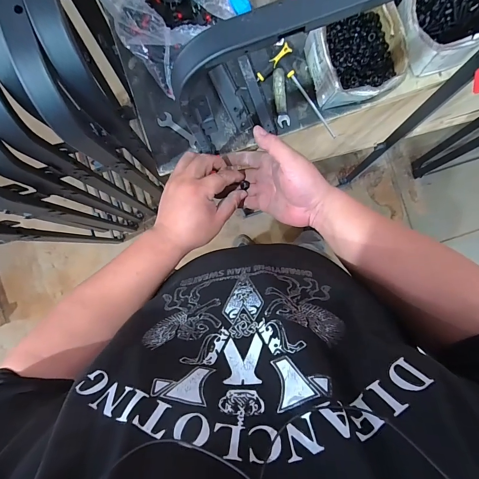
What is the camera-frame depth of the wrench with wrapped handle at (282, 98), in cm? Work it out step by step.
Edges: (277, 67), (284, 127)
Real span across the view ≈ 12.0 cm
Apparent span = √((284 - 277)² + (127 - 67)²) = 60 px
Focal length ≈ 290 px
Distance = focal length · real span / apparent span = 290 · 12.0 / 60 = 58.0 cm
